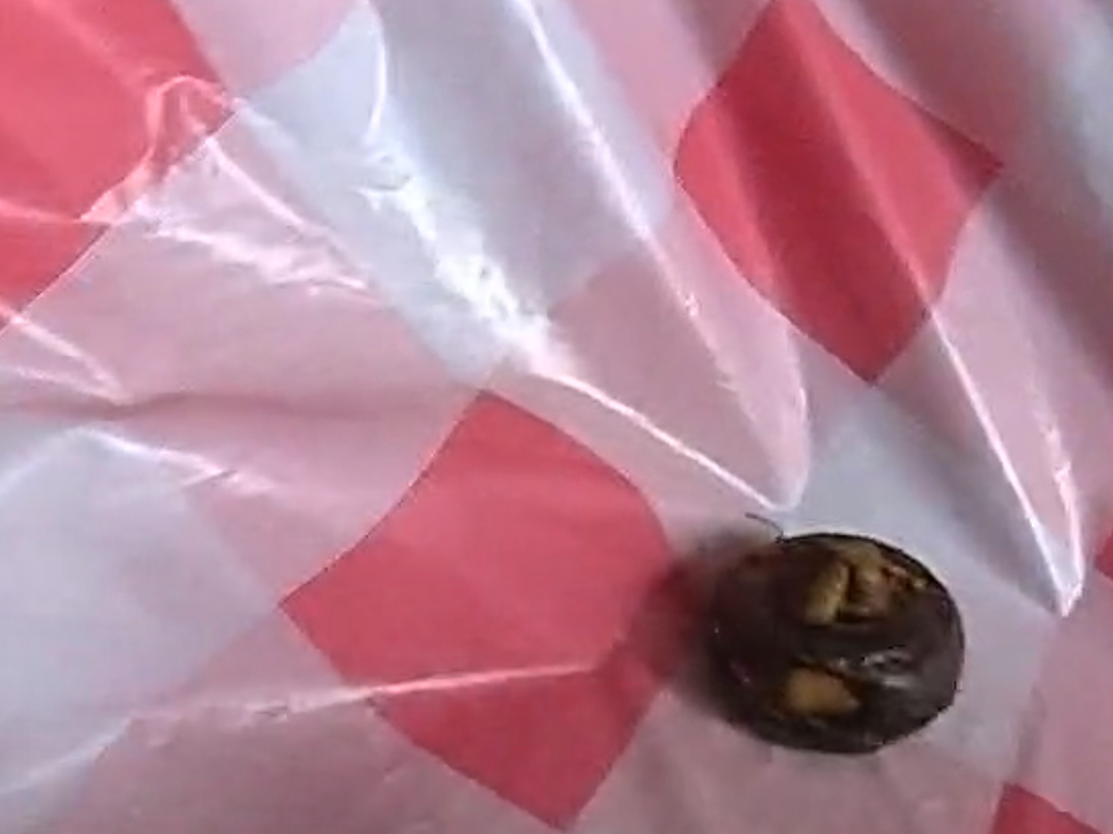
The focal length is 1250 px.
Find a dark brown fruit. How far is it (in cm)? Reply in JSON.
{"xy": [839, 643], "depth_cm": 19.1}
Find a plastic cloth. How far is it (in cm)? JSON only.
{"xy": [3, 121], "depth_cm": 13.2}
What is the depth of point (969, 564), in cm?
24.0
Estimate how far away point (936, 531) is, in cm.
23.7
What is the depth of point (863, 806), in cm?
19.4
